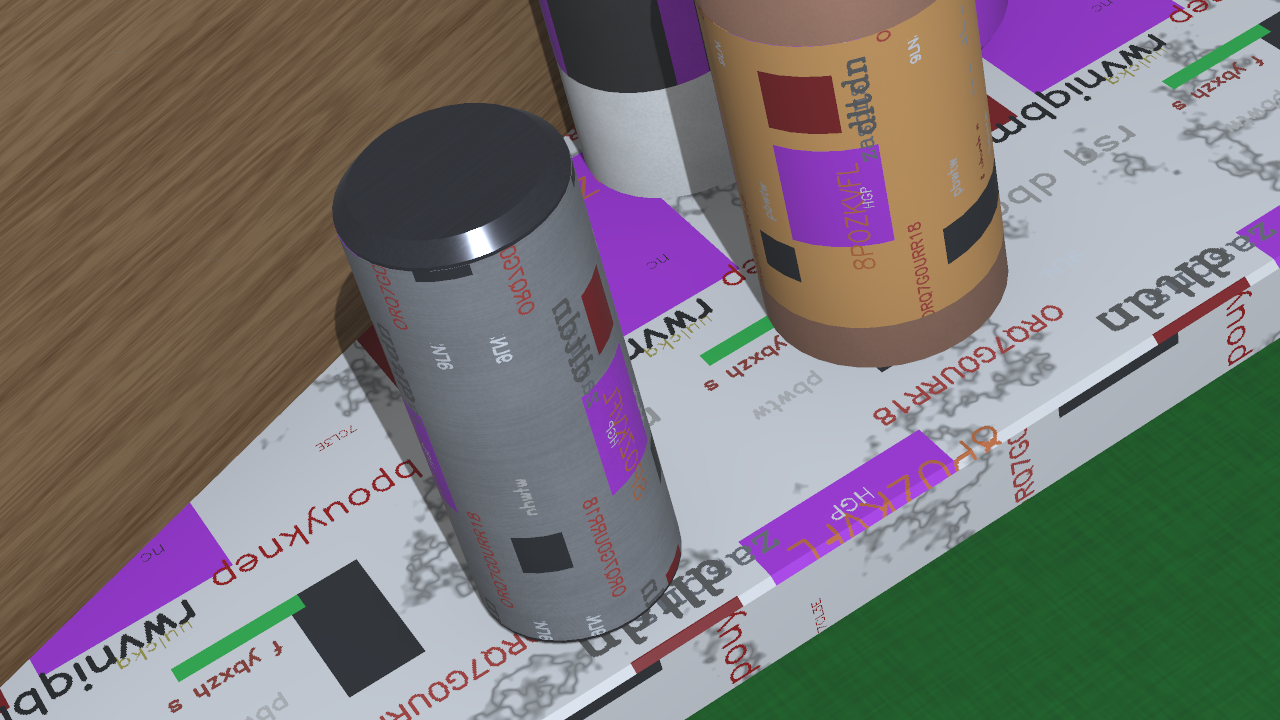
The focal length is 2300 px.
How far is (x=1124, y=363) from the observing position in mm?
599

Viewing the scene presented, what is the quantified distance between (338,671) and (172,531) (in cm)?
7.7

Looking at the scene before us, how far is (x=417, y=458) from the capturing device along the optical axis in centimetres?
62.5

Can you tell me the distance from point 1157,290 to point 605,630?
0.177 meters

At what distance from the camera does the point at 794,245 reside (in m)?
0.592

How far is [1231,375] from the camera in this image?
1439 mm

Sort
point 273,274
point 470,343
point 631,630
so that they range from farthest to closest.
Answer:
1. point 273,274
2. point 631,630
3. point 470,343

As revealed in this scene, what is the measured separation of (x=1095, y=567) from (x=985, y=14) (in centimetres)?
72.2

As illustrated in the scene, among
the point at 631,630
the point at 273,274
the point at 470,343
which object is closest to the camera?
the point at 470,343

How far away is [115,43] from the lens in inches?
22.03

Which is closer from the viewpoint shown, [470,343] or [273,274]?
[470,343]

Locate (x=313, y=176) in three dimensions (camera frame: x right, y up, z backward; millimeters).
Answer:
(-89, 50, -629)

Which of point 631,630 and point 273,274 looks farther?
point 273,274

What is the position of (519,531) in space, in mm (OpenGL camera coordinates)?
(-28, -40, -535)

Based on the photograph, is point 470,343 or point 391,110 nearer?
point 470,343

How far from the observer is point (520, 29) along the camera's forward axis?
2.229 ft

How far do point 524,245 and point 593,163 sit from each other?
21.2cm

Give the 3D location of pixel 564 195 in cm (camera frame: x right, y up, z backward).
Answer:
(-1.6, 3.5, -48.7)

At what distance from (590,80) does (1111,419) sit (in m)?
0.176

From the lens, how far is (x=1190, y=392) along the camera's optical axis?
62.2 centimetres

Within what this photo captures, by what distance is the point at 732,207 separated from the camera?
673mm

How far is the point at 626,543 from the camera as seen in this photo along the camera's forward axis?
548 mm

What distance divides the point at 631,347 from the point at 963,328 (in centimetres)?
9.3
